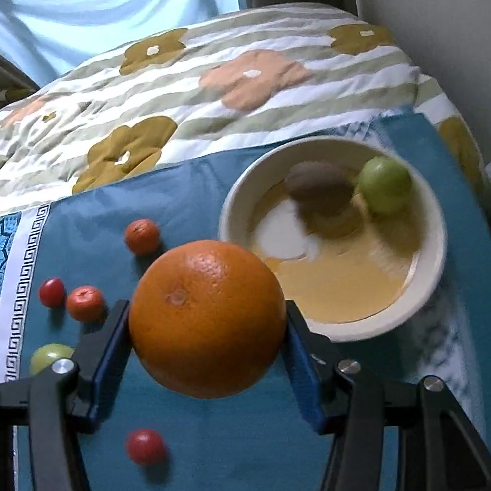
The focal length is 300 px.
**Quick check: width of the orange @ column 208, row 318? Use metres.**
Approx. 0.053 metres.

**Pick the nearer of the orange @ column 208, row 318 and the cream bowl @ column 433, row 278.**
The orange.

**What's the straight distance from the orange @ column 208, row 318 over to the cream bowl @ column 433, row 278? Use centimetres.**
Approx. 20.1 centimetres.

